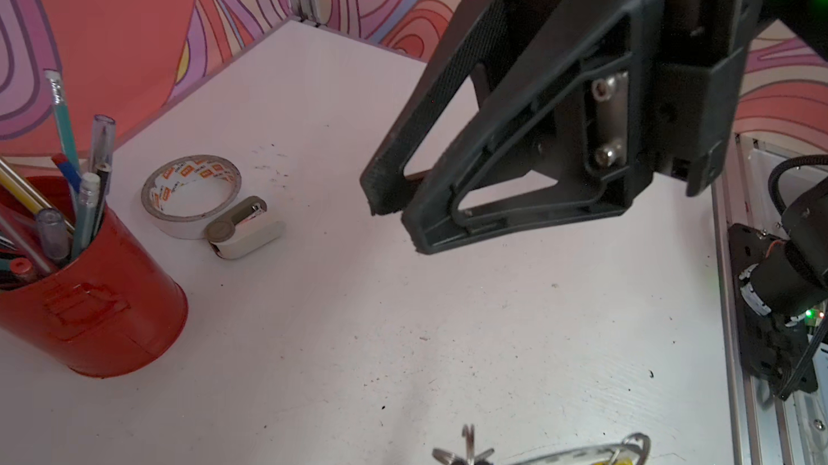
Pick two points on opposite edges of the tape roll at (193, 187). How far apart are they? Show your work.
Real size ≈ 9.4 cm
Opposite edges: (158, 227), (219, 157)
Apparent size = √((219 - 158)² + (227 - 157)²) = 93 px
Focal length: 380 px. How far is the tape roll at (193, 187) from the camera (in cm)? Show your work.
Distance from the camera = focal length × real size / apparent size = 380 × 9.4 / 93 = 38.4 cm
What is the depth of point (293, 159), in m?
0.46
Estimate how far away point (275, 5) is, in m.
0.63
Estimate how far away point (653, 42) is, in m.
0.11
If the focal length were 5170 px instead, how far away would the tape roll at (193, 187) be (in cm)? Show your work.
Distance from the camera = focal length × real size / apparent size = 5170 × 9.4 / 93 = 522.6 cm
